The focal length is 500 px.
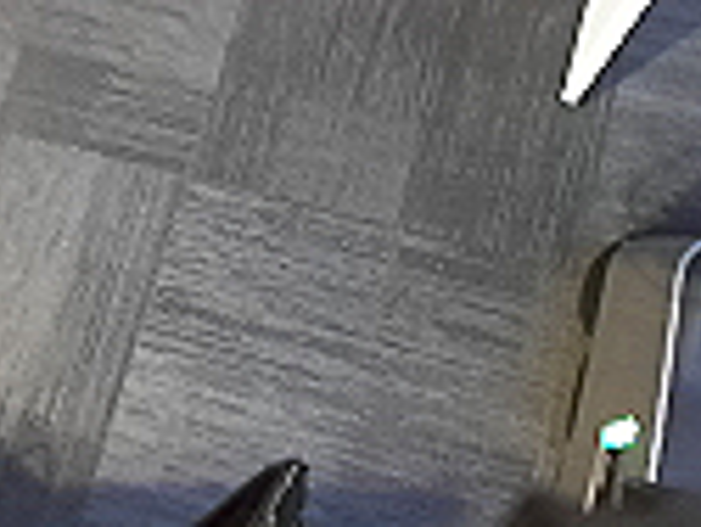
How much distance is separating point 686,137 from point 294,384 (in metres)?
0.684

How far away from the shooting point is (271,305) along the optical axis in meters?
0.746

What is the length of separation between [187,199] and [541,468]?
25.54 inches

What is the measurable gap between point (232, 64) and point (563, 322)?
63.8 centimetres

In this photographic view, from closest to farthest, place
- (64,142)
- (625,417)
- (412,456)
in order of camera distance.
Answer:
(625,417)
(412,456)
(64,142)

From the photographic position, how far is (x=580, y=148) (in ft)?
2.440

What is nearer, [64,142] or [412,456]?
[412,456]

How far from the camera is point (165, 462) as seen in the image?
72.6cm

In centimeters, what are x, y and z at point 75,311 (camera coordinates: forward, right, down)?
(76.9, -41.6, 7.3)

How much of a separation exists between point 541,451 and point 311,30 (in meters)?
0.717

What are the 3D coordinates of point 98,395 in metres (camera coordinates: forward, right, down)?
(0.748, -0.374, 0.196)

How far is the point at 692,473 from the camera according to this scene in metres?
0.405

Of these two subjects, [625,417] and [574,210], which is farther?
[574,210]

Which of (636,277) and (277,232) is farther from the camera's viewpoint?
(277,232)

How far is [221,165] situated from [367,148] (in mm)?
225

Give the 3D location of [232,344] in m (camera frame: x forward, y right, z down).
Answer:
(0.742, -0.173, 0.120)

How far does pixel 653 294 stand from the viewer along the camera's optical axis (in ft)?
1.580

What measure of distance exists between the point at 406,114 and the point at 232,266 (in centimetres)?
34.9

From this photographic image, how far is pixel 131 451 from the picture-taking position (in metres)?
0.732

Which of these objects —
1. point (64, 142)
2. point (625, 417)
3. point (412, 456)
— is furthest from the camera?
point (64, 142)

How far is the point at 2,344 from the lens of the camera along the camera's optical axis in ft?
2.528

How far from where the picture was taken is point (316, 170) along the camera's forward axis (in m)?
0.769

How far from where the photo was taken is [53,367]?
2.493ft
